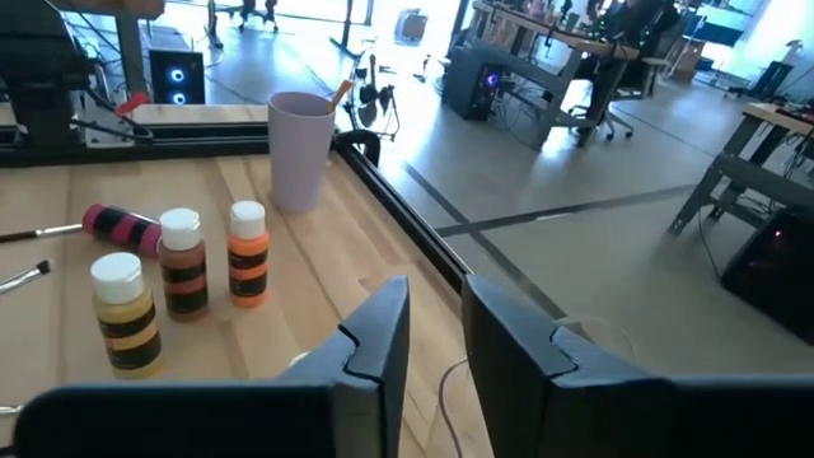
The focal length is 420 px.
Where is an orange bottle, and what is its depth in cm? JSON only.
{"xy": [247, 234], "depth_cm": 34.0}
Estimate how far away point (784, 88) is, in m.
4.849
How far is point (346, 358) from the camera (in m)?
0.064
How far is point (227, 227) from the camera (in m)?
0.468
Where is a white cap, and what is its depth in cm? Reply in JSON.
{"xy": [117, 267], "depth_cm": 26.1}
